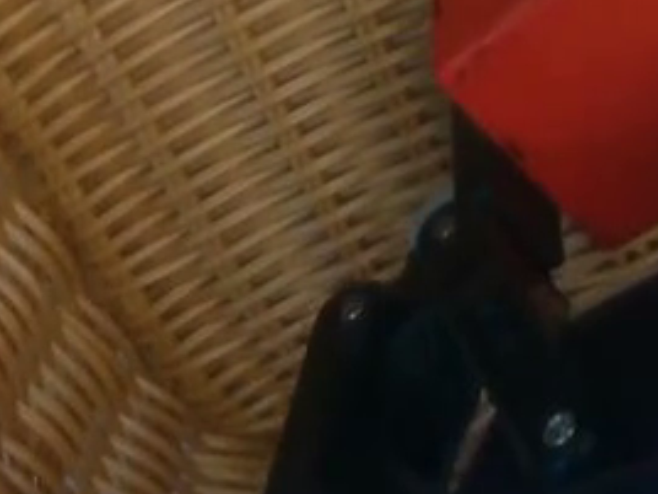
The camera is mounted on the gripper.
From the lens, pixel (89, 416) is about 307 millimeters away.
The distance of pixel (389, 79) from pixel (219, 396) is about 79 millimeters.
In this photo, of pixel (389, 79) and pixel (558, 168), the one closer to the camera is pixel (558, 168).
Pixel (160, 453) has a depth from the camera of 318 millimeters.
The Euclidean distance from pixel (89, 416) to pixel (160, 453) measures 20 millimeters.
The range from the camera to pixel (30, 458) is 289 millimeters.
